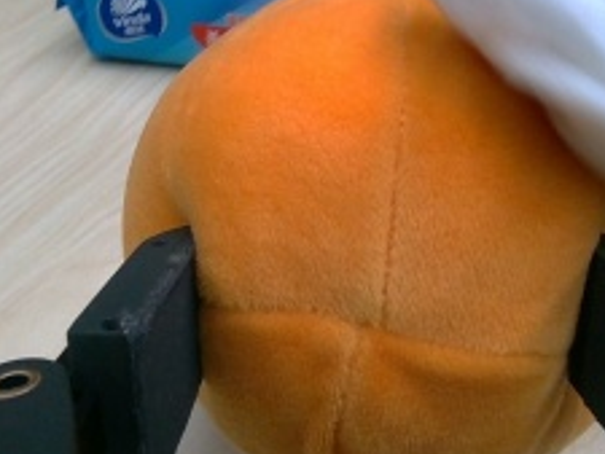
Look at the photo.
Checking point x=267, y=232 against point x=68, y=264, the one with less depth is point x=267, y=232.
The distance from the camera to point x=208, y=175 comes out to 9 cm.
Point x=68, y=264 lies at a distance from point x=401, y=17 of about 18 cm.
As far as I can tell, point x=401, y=17 is 8 cm from the camera.
The scene depth at point x=356, y=138 is 8 cm.
